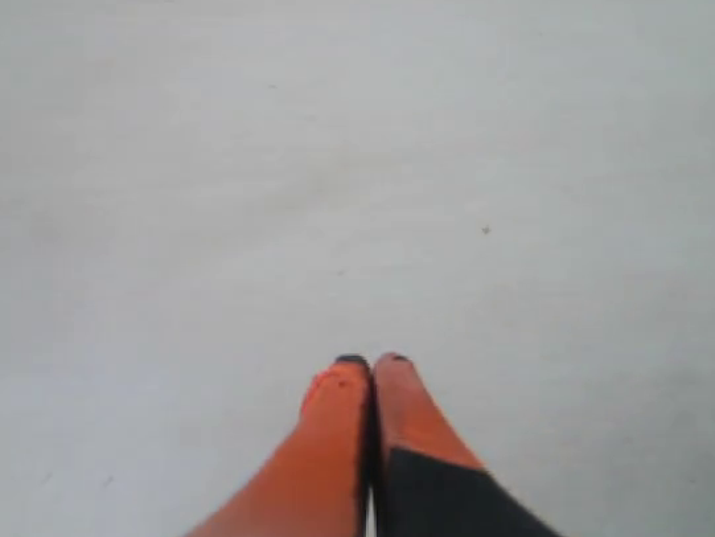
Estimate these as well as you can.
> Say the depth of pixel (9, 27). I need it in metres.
Close to 0.439m.
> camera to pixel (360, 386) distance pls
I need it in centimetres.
The camera is 10.3cm from pixel (360, 386).
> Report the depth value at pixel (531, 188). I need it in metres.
I'd estimate 0.377m.
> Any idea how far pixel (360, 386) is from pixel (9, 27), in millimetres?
Just about 449mm.
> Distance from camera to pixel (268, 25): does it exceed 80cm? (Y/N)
N.
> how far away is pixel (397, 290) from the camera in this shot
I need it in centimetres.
Depth: 34.9cm.
